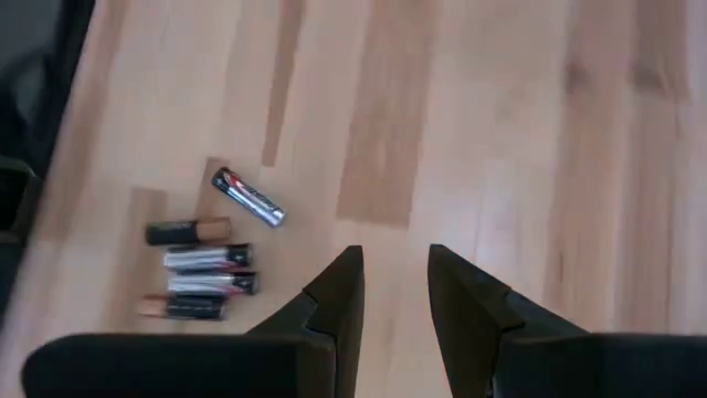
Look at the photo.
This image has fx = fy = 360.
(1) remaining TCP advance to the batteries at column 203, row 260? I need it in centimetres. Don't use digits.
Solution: nine centimetres
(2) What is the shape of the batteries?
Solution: Cylindrical
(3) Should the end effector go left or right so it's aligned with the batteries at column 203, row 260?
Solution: left
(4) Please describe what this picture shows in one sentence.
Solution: The picture shows several batteries lying on a wooden surface, viewed from above, with the two fingers of a gripper at the bottom edge.
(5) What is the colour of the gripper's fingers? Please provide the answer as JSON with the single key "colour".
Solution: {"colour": "black"}
